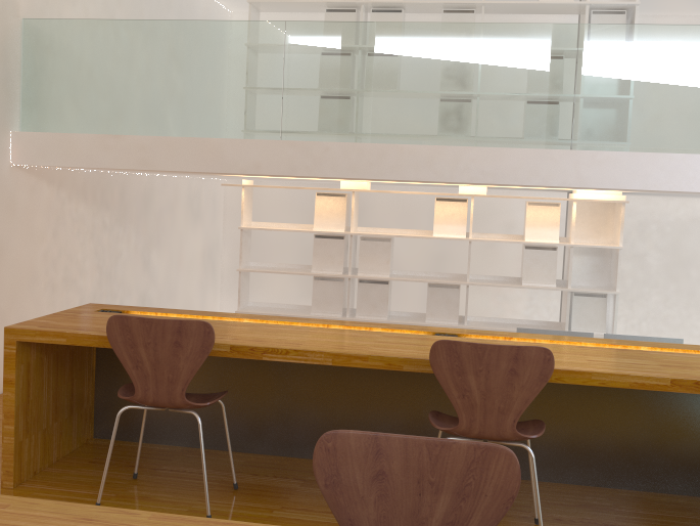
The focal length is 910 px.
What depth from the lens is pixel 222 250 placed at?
11354 mm

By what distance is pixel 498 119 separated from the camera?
18.6 ft

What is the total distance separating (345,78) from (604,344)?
9.27 ft

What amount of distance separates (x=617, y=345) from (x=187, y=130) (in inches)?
133

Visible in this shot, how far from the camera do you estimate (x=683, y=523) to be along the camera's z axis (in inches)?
133

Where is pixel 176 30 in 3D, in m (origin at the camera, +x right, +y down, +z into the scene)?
(-1.14, -1.53, 5.89)

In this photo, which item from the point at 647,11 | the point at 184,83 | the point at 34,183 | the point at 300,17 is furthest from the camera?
the point at 300,17

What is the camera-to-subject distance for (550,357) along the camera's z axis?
2.88 m

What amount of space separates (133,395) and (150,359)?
0.82ft

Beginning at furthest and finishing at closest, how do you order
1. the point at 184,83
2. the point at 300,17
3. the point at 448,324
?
the point at 300,17, the point at 448,324, the point at 184,83

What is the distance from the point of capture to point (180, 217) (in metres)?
9.64

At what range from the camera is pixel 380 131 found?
227 inches

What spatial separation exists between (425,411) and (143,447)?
1.24 metres

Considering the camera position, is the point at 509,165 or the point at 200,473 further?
the point at 509,165

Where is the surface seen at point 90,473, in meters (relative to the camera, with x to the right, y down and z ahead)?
(-1.03, 0.83, 3.54)

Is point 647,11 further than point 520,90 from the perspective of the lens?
Yes

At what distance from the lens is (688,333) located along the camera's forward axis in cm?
1068

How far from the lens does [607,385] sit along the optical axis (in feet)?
9.84

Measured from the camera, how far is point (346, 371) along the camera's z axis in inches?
152

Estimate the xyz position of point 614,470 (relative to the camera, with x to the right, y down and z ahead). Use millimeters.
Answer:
(1069, 838, 3734)

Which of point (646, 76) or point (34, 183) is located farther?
point (34, 183)

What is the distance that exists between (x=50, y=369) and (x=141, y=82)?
114 inches

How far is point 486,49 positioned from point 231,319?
9.06 feet
